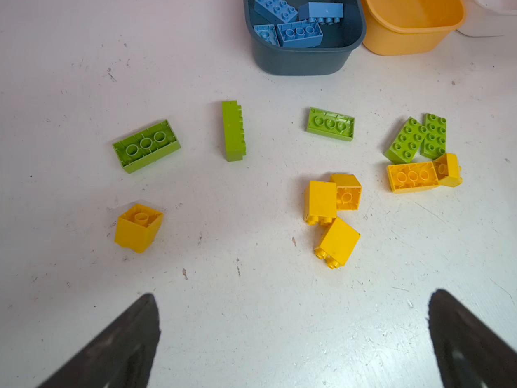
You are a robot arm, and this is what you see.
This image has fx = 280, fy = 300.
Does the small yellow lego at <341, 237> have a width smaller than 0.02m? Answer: No
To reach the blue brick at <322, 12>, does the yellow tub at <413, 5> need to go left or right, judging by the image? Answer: Left
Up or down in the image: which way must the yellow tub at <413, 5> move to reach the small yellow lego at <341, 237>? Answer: Down
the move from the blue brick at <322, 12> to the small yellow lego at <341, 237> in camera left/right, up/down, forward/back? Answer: 0.008m to the right, 0.283m down, 0.112m back
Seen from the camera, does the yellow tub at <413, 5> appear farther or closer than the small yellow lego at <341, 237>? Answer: Farther
